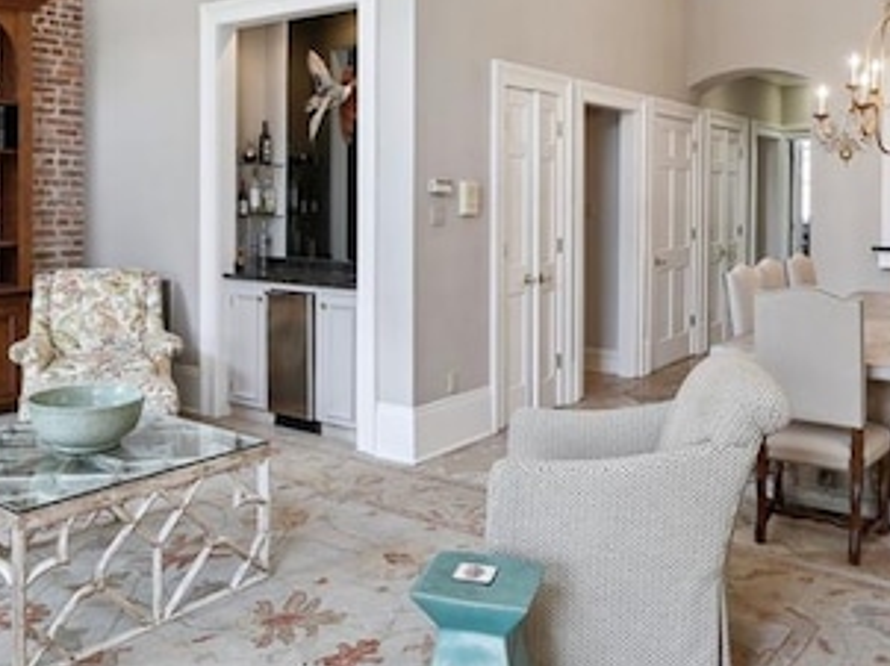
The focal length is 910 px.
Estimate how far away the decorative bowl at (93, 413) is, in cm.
296.1
